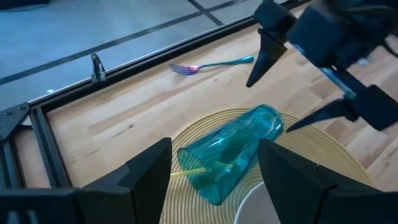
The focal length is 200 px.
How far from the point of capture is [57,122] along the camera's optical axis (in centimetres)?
37.1

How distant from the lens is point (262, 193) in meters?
0.257

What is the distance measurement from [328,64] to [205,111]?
0.246 m

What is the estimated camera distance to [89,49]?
2.020 metres

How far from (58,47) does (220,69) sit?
7.200 ft

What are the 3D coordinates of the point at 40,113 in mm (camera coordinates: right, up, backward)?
(-292, 0, -363)

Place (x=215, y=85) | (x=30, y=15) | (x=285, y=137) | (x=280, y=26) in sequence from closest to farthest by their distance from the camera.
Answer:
(x=280, y=26)
(x=285, y=137)
(x=215, y=85)
(x=30, y=15)

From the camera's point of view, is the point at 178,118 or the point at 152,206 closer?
the point at 152,206

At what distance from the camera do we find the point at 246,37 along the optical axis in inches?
21.55

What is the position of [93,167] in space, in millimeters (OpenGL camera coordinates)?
(-175, -87, -327)

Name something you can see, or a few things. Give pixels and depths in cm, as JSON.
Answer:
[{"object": "iridescent fork", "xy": [211, 65], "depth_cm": 47.4}]

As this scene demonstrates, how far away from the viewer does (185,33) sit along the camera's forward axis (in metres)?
2.253

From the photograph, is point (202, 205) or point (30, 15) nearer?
point (202, 205)

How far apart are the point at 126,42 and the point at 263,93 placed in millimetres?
2037

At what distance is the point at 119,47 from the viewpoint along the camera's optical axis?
6.779 feet

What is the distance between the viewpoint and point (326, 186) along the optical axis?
0.059 m

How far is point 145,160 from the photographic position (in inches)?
2.99

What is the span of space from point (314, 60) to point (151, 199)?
0.182m
